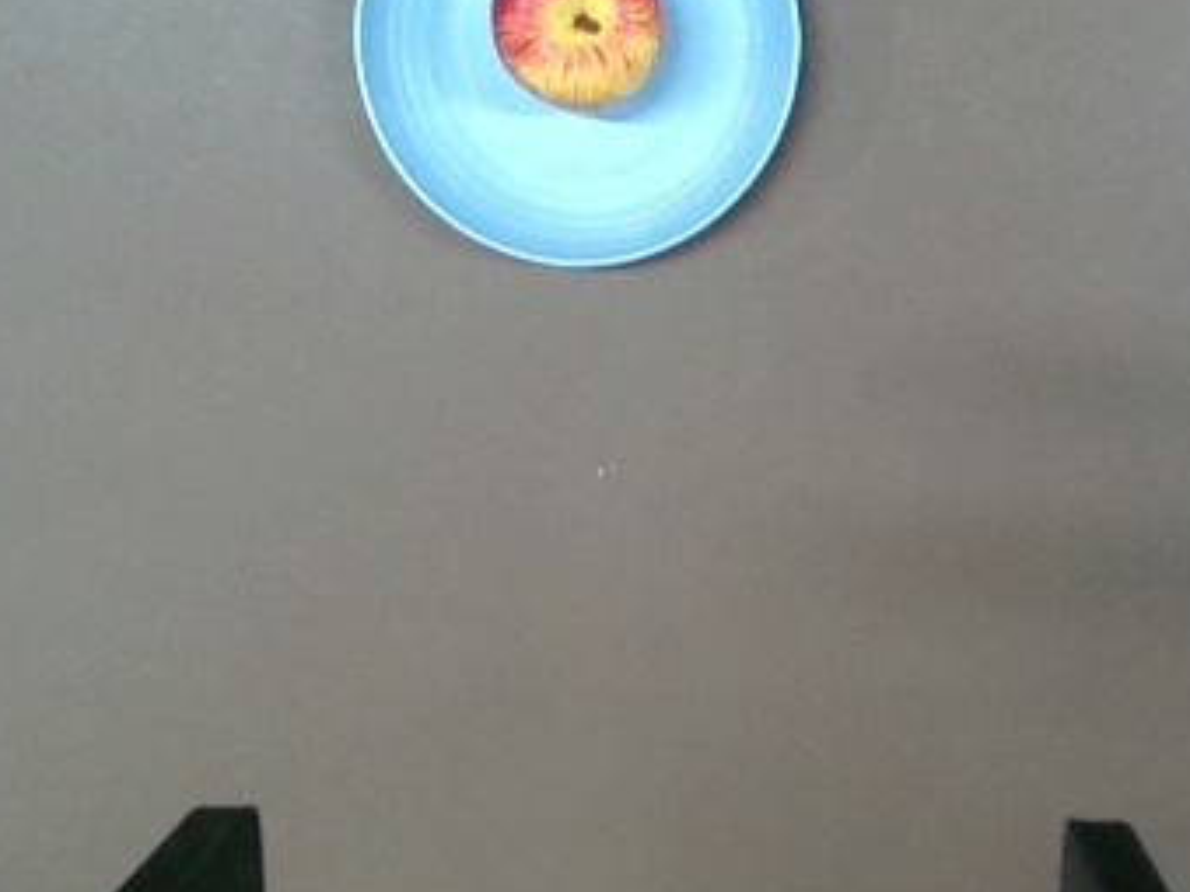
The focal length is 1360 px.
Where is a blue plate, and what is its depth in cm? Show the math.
Location: (554, 187)
Endpoints: (358, 36), (799, 36)
Size in pixels = 799 - 358 = 441 px
True size ~ 19.7 cm
Distance = focal length * true size / size in pixels = 1360 * 19.7 / 441 = 60.8 cm
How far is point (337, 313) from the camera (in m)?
0.65
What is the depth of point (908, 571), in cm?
67.0
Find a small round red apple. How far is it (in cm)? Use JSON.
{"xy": [579, 5], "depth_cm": 55.6}
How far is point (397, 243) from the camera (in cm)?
64.1
